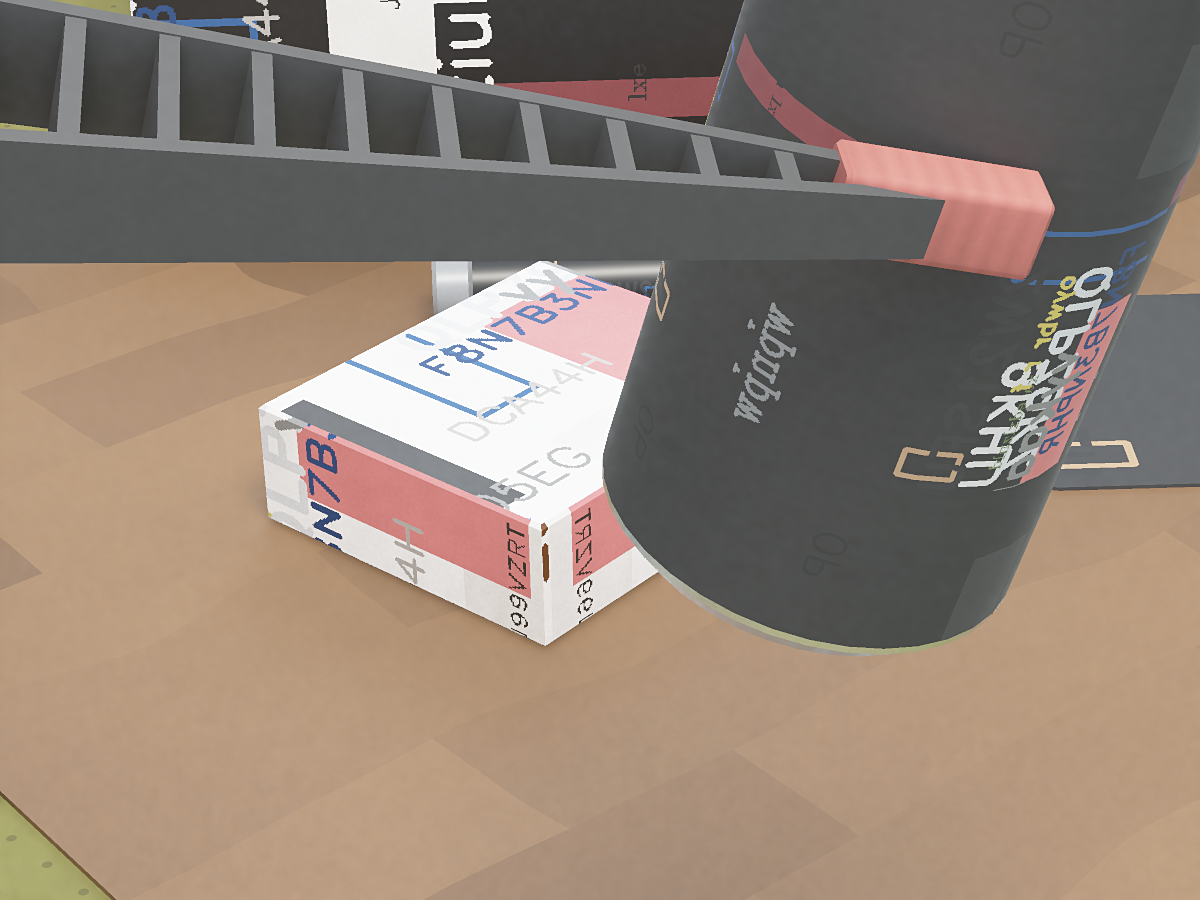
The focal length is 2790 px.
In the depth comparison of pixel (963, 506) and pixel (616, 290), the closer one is pixel (963, 506).
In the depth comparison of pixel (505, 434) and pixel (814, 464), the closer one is pixel (814, 464).
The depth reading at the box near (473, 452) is 21 inches.
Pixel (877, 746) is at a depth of 20 inches.
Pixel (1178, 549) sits 22 inches from the camera.
